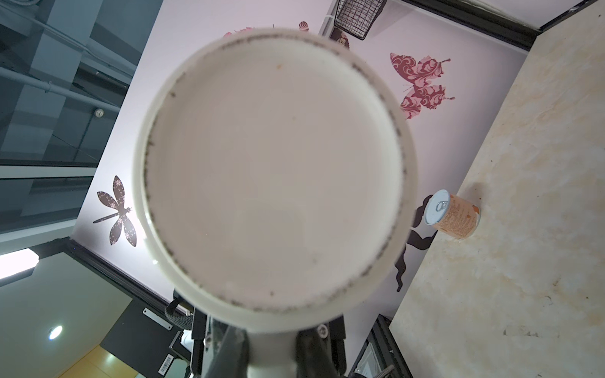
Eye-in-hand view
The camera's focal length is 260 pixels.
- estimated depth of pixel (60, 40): 62.8 inches
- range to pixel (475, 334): 16.9 inches
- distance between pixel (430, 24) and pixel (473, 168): 14.3 inches
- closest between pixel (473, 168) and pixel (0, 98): pixel (473, 168)
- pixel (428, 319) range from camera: 21.4 inches
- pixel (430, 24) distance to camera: 26.7 inches
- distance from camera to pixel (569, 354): 12.5 inches
